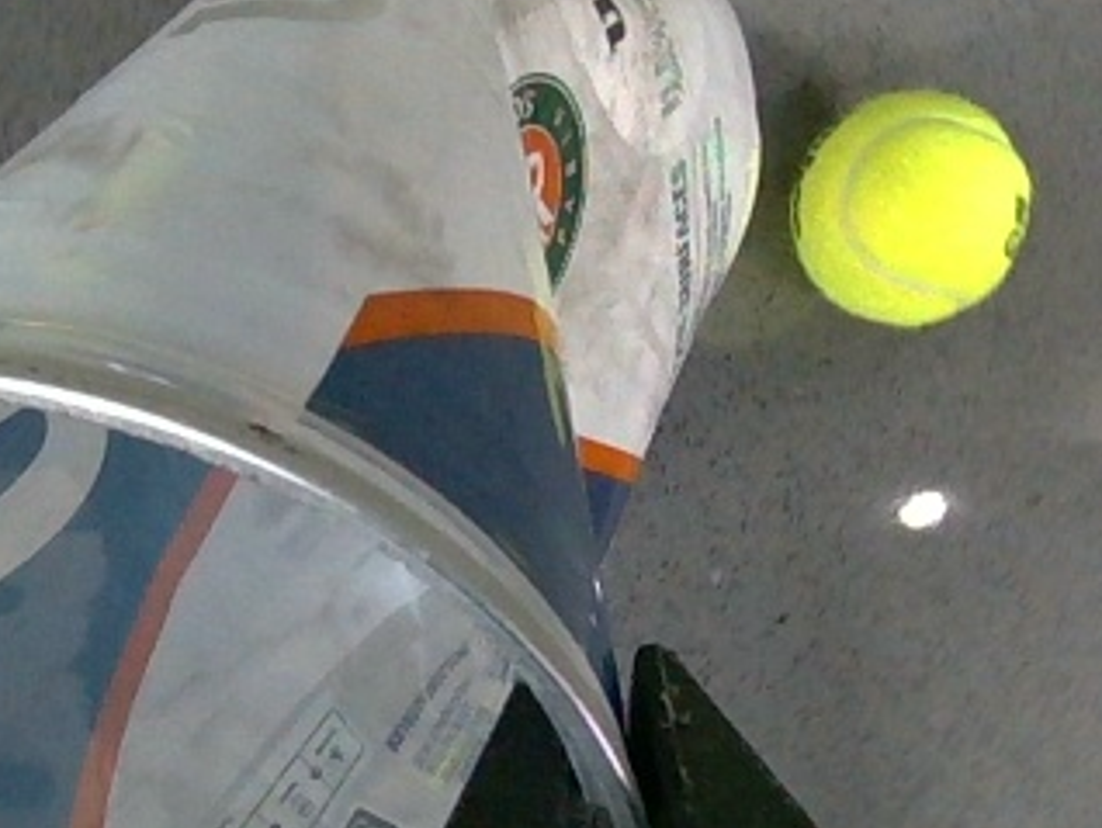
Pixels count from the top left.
which nearer the tennis ball at 913,206 vs the can at 171,379: can
width (the tennis ball at 913,206) (cm): 6
